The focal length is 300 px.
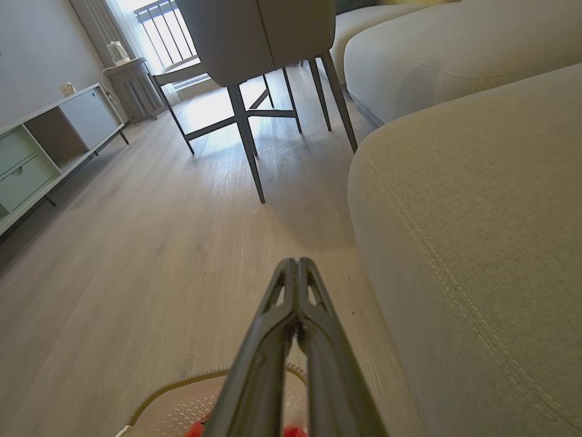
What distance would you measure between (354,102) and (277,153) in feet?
1.98

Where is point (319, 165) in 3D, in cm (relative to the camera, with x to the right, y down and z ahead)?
(11.7, -21.6, 121.8)

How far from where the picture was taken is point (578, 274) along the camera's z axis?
0.19 m

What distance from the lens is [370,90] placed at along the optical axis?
1.17 meters

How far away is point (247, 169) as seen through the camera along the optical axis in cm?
143.2

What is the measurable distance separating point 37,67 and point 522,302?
3.48 metres

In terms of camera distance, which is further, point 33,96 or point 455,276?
point 33,96

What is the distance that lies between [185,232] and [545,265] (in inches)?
43.41

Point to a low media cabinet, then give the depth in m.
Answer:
(10, 170), 1.566 m

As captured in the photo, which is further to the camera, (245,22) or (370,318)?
(245,22)

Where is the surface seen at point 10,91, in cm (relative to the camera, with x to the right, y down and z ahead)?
(-206.7, -93.7, 213.4)

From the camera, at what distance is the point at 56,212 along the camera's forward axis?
6.148 feet

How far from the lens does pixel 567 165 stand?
0.851 feet

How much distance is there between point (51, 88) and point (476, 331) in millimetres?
3437

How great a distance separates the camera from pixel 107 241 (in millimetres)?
1318

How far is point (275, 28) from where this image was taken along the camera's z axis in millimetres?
819

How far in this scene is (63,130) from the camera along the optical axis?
6.783ft

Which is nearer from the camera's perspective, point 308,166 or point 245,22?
point 245,22
